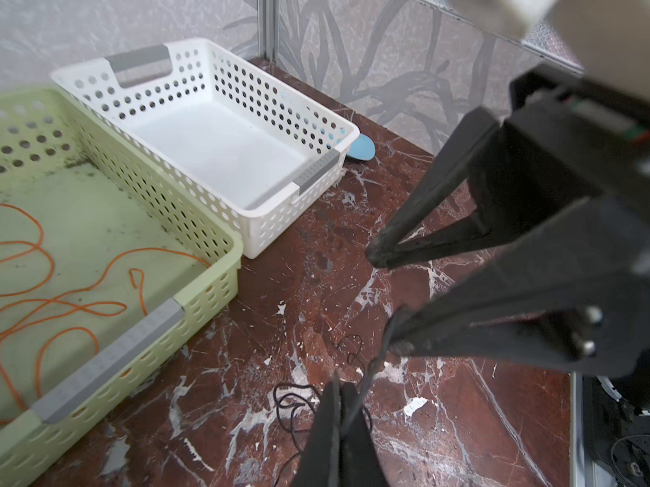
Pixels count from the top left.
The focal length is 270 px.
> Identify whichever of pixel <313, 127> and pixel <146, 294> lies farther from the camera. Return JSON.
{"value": "pixel <313, 127>"}
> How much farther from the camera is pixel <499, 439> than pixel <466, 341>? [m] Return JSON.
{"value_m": 0.153}
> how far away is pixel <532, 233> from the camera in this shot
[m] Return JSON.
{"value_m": 0.075}
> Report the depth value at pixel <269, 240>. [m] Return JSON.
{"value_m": 0.325}
